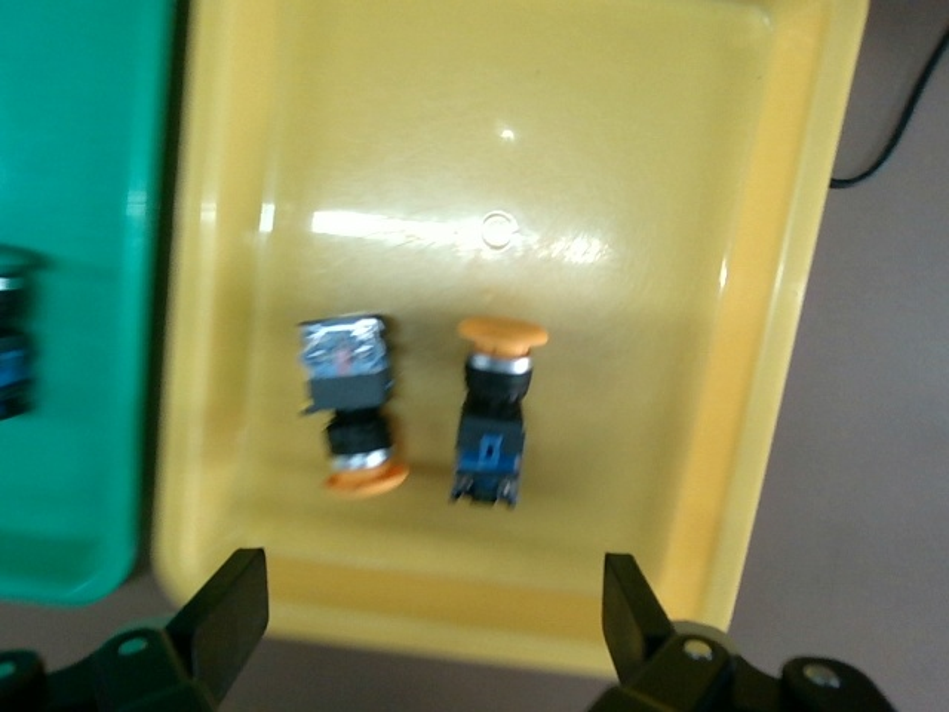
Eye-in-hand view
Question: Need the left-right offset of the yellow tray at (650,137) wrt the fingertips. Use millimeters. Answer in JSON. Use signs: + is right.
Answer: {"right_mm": 90}

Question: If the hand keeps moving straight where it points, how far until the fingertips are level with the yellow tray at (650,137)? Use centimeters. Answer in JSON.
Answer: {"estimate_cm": 11.3}

